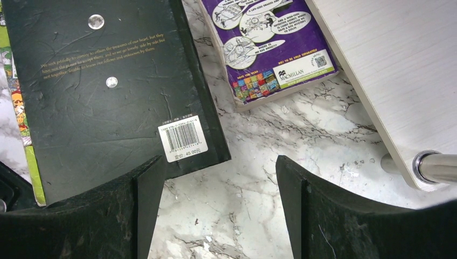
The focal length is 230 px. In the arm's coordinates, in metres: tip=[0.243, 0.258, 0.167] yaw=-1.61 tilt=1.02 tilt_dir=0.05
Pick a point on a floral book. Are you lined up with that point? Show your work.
Floral book: at (40, 193)
Where the gripper would land if lowered straight down: (230, 160)
Error right in the picture ≈ -0.154 m
Error up in the picture ≈ -0.026 m
Picture right, in the arm's axes = (cos(yaw), sin(yaw)) = (cos(-1.61), sin(-1.61)) = (-0.039, -0.999)
Picture up, in the arm's axes = (-sin(yaw), cos(yaw)) = (0.999, -0.039)
Move = error right × picture right + error up × picture up = -0.154 × (-0.039, -0.999) + (-0.026) × (0.999, -0.039) = (-0.020, 0.155) m
New position = tip + move = (0.243, 0.258) + (-0.020, 0.155) = (0.223, 0.413) m
Distance to move = √((-0.020)² + 0.155²) = 0.156 m
Lined up (within 0.02 m)? 0.156 ≥ 0.02, so no
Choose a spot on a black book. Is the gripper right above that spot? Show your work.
Black book: at (119, 105)
Where the gripper would land if lowered straight down: (230, 160)
Error right in the picture ≈ -0.091 m
Error up in the picture ≈ 0.047 m
Picture right, in the arm's axes = (cos(yaw), sin(yaw)) = (cos(-1.61), sin(-1.61)) = (-0.039, -0.999)
Picture up, in the arm's axes = (-sin(yaw), cos(yaw)) = (0.999, -0.039)
Move = error right × picture right + error up × picture up = -0.091 × (-0.039, -0.999) + 0.047 × (0.999, -0.039) = (0.051, 0.089) m
New position = tip + move = (0.243, 0.258) + (0.051, 0.089) = (0.294, 0.347) m
Distance to move = √(0.051² + 0.089²) = 0.103 m
Lined up (within 0.02 m)? 0.103 ≥ 0.02, so no
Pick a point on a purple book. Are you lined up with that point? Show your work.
Purple book: at (269, 40)
Where the gripper would land if lowered straight down: (230, 160)
Error right in the picture ≈ 0.039 m
Error up in the picture ≈ 0.148 m
Picture right, in the arm's axes = (cos(yaw), sin(yaw)) = (cos(-1.61), sin(-1.61)) = (-0.039, -0.999)
Picture up, in the arm's axes = (-sin(yaw), cos(yaw)) = (0.999, -0.039)
Move = error right × picture right + error up × picture up = 0.039 × (-0.039, -0.999) + 0.148 × (0.999, -0.039) = (0.146, -0.045) m
New position = tip + move = (0.243, 0.258) + (0.146, -0.045) = (0.389, 0.213) m
Distance to move = √(0.146² + (-0.045)²) = 0.153 m
Lined up (within 0.02 m)? 0.153 ≥ 0.02, so no
